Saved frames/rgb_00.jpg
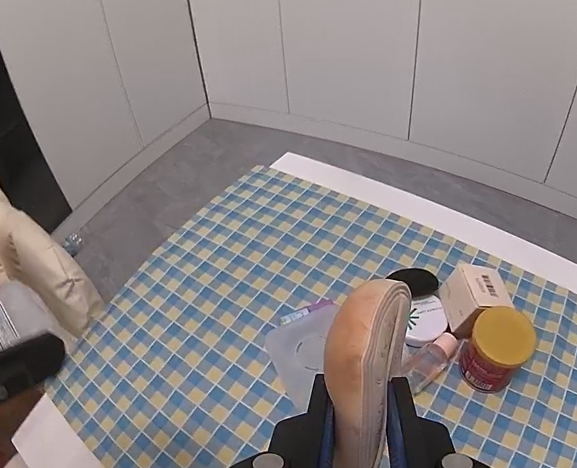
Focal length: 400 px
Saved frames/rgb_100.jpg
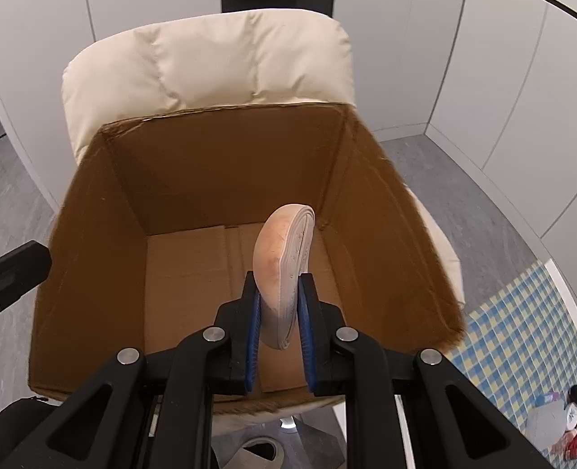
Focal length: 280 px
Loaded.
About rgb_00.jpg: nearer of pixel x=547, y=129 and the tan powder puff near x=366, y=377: The tan powder puff near x=366, y=377.
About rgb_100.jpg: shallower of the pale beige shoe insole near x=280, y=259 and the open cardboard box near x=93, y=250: The pale beige shoe insole.
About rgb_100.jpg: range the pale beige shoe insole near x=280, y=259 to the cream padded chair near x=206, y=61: 415 millimetres.
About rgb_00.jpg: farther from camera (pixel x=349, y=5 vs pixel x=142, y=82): Pixel x=142, y=82.
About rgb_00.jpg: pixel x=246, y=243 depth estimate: 469 millimetres.
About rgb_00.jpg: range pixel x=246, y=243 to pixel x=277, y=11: 1050 millimetres.
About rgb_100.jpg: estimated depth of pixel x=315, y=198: 420 millimetres.
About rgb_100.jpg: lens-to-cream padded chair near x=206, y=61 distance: 371 millimetres.
